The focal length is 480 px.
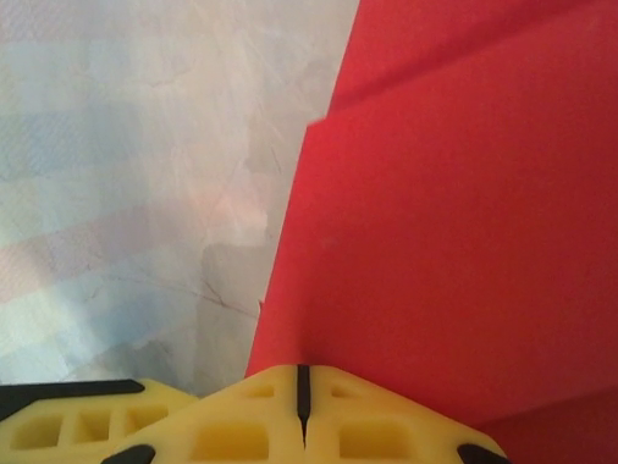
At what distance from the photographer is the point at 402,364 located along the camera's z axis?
0.265 feet

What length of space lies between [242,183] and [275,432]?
5.0cm

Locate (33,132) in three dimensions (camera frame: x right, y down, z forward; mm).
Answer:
(-98, -35, 166)

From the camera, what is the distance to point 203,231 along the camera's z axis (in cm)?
11.3

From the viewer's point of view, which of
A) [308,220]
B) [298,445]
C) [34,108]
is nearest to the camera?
[298,445]

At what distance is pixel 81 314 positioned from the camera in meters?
0.186

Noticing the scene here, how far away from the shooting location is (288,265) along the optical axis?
93mm

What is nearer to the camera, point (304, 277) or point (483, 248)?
point (483, 248)

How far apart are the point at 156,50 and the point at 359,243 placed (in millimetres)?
65

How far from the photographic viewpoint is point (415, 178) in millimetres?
70

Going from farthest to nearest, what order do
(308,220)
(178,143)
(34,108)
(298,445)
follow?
1. (34,108)
2. (178,143)
3. (308,220)
4. (298,445)

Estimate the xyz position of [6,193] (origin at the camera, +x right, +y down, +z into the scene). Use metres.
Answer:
(-0.133, -0.017, 0.207)

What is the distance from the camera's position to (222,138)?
0.322ft

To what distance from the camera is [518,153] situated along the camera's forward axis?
5.9 centimetres

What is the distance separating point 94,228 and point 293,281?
0.091 metres

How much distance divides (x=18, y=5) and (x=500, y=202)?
0.157 metres

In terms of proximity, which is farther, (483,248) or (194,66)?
(194,66)

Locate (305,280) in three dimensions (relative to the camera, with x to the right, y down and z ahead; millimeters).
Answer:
(-1, 9, 91)

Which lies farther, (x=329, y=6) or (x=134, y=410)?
(x=134, y=410)

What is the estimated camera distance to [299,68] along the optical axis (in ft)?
0.261

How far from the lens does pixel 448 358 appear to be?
0.244 feet

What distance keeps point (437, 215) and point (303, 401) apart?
35mm
